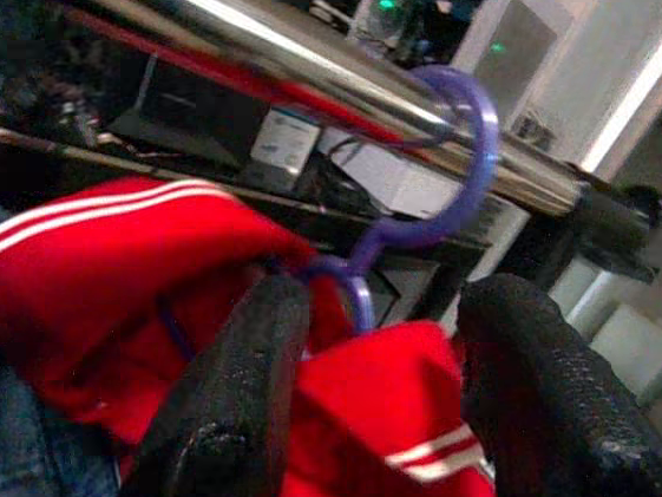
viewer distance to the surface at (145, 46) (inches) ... 4.2
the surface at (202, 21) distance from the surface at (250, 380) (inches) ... 3.1
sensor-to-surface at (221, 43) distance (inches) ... 4.2
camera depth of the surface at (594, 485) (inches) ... 2.2
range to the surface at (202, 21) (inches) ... 4.1
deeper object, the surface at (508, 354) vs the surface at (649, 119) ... surface at (649, 119)
